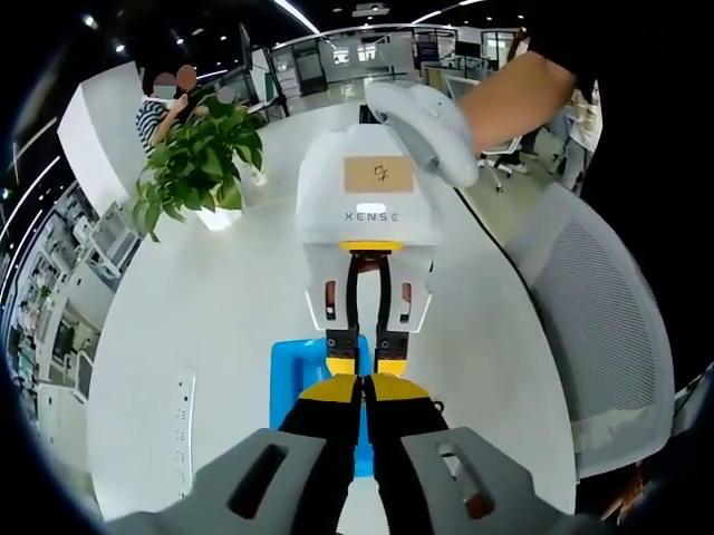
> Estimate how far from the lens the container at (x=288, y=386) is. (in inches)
10.7 inches
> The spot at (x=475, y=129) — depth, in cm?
16.0 centimeters
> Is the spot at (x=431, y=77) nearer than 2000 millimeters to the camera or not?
no
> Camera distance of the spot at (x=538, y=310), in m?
0.316 meters
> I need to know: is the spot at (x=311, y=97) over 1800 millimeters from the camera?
yes
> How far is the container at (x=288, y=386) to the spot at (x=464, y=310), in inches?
10.5 inches
